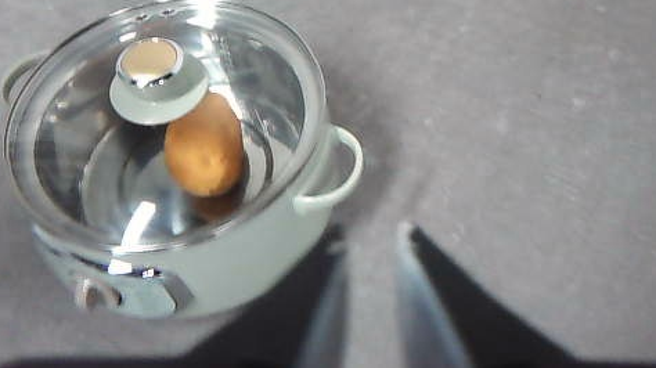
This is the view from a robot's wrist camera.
**Tell me how far into the scene the seated lid sits, measured from the camera.
A: 64.7 centimeters
B: 43.9 centimeters
C: 95.2 centimeters**
B

**How wide does the seated lid measure?
A: 11.6 centimeters
B: 23.6 centimeters
C: 8.2 centimeters
D: 16.6 centimeters**
B

**how far away is the potato from the camera in this shot
A: 24.5 centimeters
B: 49.7 centimeters
C: 101.0 centimeters
D: 12.0 centimeters**
B

